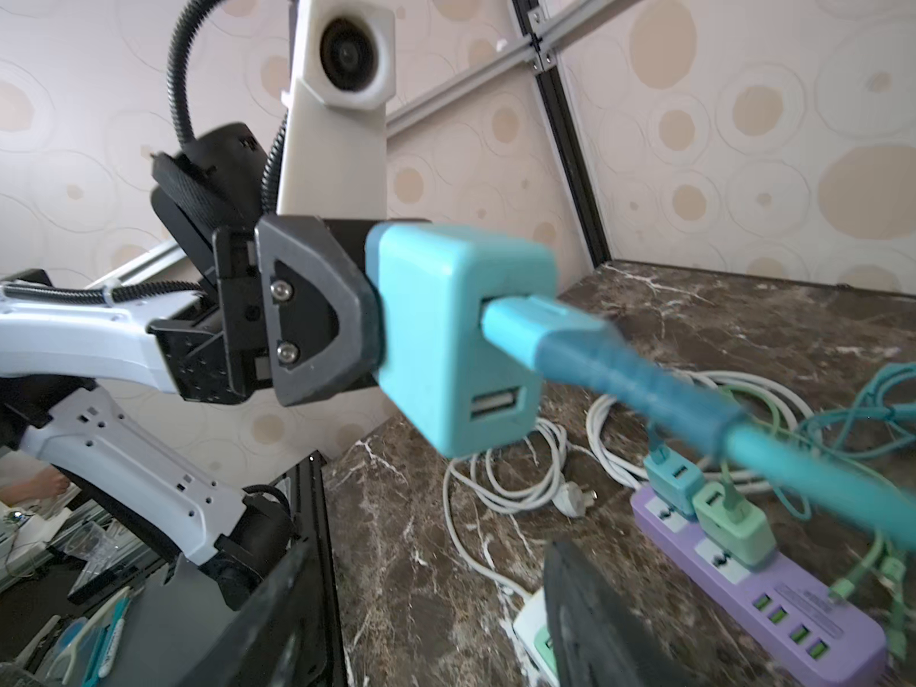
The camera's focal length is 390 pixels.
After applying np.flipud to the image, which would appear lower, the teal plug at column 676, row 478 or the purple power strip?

the teal plug

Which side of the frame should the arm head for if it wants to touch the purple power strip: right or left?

right

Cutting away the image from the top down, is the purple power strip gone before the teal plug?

no

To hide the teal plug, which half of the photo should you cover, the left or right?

right

